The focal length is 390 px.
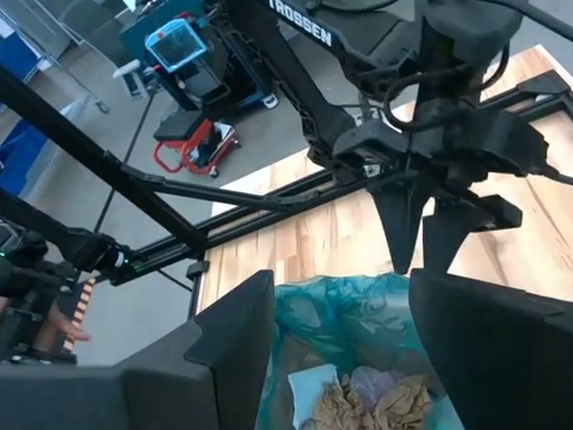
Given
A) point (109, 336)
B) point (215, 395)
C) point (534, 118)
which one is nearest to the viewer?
point (215, 395)

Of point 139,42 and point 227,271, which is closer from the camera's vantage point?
point 227,271

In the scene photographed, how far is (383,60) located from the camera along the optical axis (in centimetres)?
35.2

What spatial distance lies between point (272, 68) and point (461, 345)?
52.5cm

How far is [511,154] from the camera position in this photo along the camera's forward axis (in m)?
0.272

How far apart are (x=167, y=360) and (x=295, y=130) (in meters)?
2.355

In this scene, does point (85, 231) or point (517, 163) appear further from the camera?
point (85, 231)

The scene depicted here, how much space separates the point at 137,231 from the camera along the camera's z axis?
8.739ft

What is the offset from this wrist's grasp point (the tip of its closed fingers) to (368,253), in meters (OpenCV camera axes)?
(0.121, 0.045, 0.528)

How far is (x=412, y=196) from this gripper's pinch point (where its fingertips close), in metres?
0.208

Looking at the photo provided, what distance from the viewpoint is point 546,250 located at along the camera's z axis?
489 millimetres

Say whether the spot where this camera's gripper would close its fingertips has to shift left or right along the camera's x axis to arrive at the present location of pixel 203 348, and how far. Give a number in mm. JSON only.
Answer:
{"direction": "left", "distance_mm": 30}

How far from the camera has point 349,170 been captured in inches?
27.82

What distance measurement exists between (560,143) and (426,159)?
0.410 meters

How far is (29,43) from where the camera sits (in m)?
4.190

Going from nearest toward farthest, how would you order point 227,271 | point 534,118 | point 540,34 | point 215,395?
point 215,395 < point 534,118 < point 227,271 < point 540,34

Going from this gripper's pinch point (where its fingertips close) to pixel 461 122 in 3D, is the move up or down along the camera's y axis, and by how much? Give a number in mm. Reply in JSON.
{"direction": "up", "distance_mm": 94}

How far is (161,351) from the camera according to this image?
6.5 cm

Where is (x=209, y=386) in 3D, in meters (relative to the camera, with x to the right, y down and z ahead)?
(-0.012, 0.027, 0.062)

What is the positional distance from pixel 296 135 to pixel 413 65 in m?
2.014

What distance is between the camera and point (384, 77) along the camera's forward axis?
347mm

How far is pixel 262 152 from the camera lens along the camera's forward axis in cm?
239.9

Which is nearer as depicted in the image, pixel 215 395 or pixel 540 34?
pixel 215 395

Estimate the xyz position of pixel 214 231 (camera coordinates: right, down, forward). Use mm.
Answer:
(-160, 36, 872)

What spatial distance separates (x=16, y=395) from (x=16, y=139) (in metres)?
4.600

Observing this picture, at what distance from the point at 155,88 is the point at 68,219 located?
1.341 meters

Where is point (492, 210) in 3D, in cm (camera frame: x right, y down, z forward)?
(18.0, -0.4, 32.7)
